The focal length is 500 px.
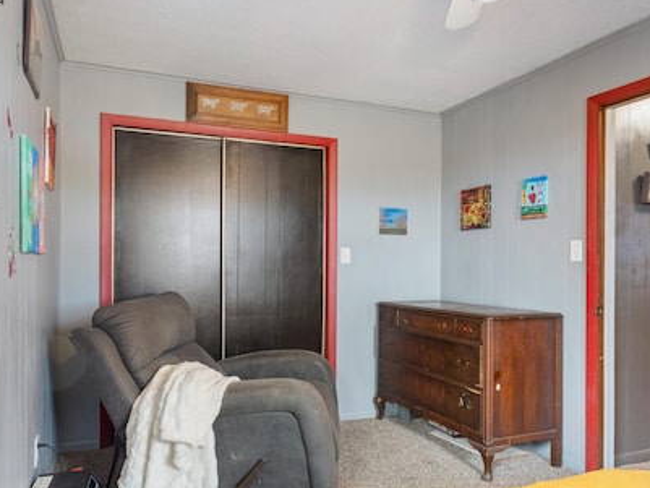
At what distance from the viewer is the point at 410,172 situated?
3996 millimetres

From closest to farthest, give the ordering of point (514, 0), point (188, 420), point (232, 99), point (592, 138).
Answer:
1. point (188, 420)
2. point (514, 0)
3. point (592, 138)
4. point (232, 99)

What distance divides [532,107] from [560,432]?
198 centimetres

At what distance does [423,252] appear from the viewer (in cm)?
398

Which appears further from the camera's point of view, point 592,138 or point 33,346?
point 592,138

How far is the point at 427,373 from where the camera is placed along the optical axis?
3.16m

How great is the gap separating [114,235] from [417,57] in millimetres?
2155

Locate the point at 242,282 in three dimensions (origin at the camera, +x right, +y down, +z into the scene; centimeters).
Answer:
(-58, 28, 345)

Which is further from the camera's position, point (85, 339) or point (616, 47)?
point (616, 47)

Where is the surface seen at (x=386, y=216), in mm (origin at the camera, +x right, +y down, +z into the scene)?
(476, -206, 3894)

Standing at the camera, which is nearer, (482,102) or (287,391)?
(287,391)

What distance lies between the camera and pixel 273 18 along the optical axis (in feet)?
8.37

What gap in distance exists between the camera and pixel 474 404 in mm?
2735

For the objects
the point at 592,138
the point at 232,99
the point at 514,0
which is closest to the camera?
the point at 514,0

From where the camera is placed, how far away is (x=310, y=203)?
369 centimetres

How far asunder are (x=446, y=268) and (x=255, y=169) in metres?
1.67

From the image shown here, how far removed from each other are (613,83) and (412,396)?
85.7 inches

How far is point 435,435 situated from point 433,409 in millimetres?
358

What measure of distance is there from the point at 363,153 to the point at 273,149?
28.3 inches

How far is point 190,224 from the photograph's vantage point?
333cm

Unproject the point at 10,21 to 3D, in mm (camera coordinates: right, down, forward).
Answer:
(-960, -674, 1542)

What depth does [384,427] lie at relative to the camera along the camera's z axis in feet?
11.5

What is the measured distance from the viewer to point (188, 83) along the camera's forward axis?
131 inches
